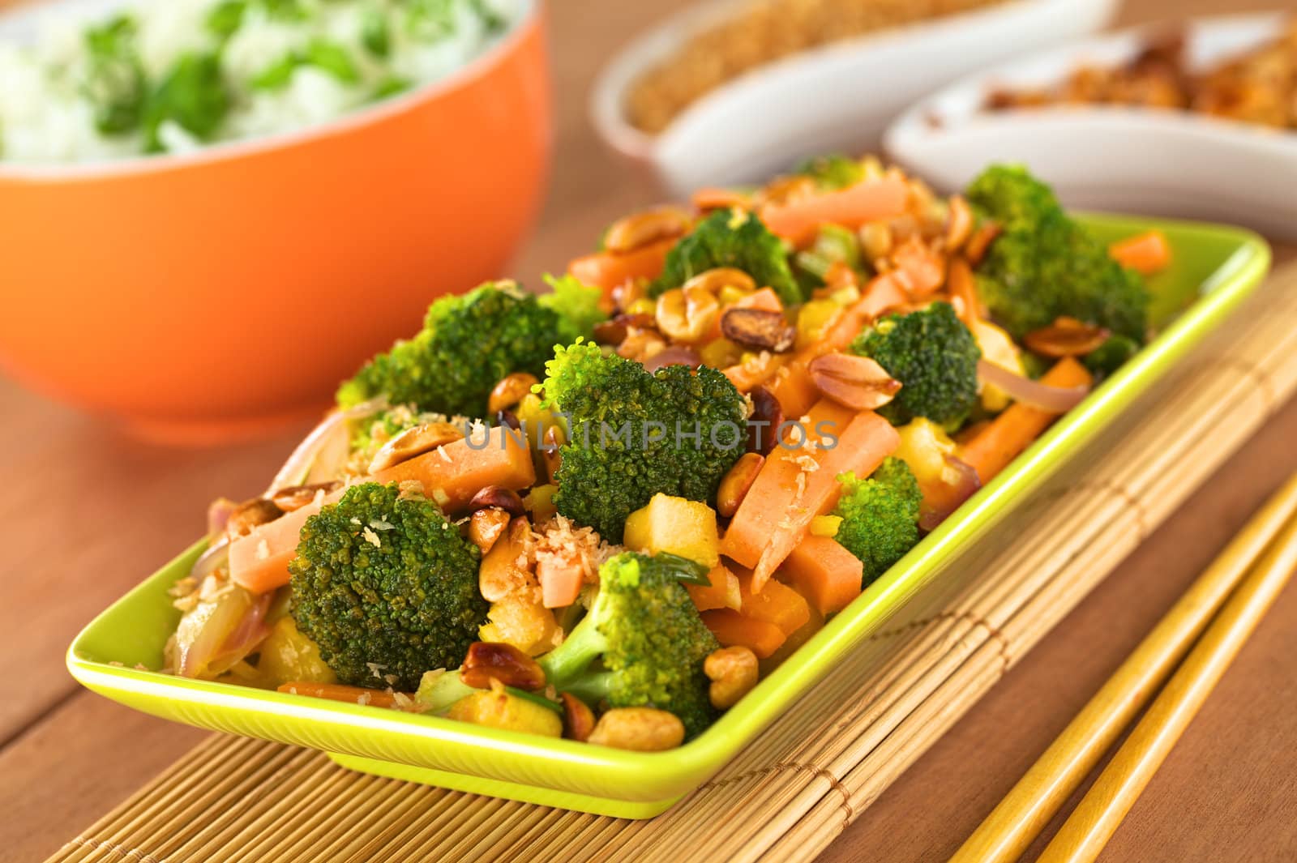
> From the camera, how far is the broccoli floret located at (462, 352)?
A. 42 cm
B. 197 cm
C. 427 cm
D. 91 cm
A
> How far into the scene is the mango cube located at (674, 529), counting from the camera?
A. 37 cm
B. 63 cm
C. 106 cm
A
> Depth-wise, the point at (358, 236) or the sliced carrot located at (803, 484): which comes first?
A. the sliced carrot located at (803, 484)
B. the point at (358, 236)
A
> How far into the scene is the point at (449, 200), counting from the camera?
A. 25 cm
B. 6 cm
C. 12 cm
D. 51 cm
D
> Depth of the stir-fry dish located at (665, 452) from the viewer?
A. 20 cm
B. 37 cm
B
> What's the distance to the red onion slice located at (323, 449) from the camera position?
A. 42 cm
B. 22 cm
A
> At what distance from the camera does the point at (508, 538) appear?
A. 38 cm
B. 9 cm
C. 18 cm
A
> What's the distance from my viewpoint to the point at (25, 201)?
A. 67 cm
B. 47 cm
B
